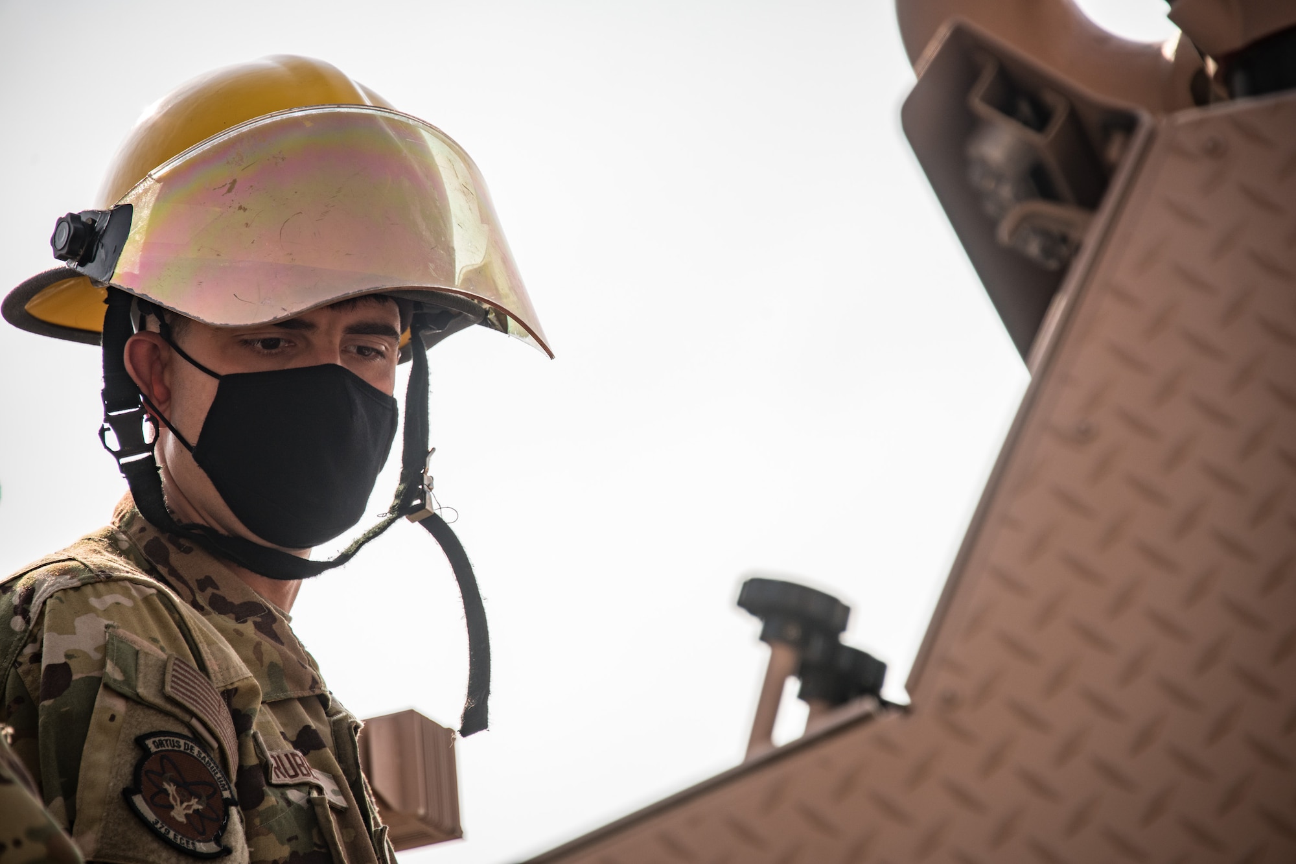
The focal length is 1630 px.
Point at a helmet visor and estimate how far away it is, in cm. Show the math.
Pixel: (317, 222)
Opposite edges: (131, 222), (496, 222)
Apparent size = 496 - 131 = 365 px
True size ~ 26.5 cm
Distance = focal length * true size / apparent size = 1630 * 26.5 / 365 = 118.3 cm
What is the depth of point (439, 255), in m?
1.223
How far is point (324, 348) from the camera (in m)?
1.166
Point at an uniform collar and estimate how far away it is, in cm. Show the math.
Pixel: (224, 606)
Opposite edges: (118, 507), (317, 694)
Apparent size = sqrt((317 - 118)**2 + (694 - 507)**2) = 273 px
True size ~ 18.2 cm
Distance = focal length * true size / apparent size = 1630 * 18.2 / 273 = 108.7 cm
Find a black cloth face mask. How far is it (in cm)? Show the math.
Pixel: (293, 448)
Opposite edges: (153, 411), (383, 461)
Apparent size = sqrt((383 - 153)**2 + (461 - 411)**2) = 235 px
True size ~ 16.4 cm
Distance = focal length * true size / apparent size = 1630 * 16.4 / 235 = 113.8 cm
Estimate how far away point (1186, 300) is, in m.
0.753
